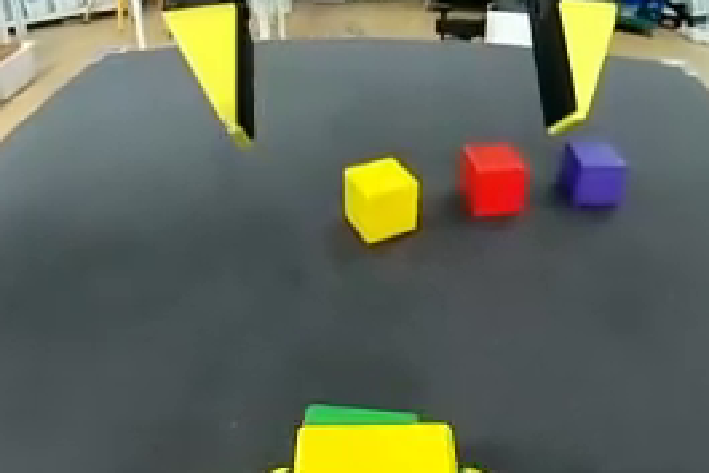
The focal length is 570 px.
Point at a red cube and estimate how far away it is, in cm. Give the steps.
Pixel: (490, 172)
Endpoints: (494, 145), (494, 217)
Apparent size = 217 - 145 = 72 px
Actual size ≈ 4.2 cm
Distance = focal length · actual size / apparent size = 570 · 4.2 / 72 = 33.2 cm
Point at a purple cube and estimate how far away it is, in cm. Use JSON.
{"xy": [589, 177], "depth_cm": 32.1}
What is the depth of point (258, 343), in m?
0.243
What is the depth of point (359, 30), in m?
3.110
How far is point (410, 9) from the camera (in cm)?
349.3
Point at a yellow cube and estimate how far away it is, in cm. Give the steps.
Pixel: (383, 196)
Endpoints: (382, 159), (382, 239)
Apparent size = 239 - 159 = 80 px
Actual size ≈ 4.3 cm
Distance = focal length · actual size / apparent size = 570 · 4.3 / 80 = 30.6 cm
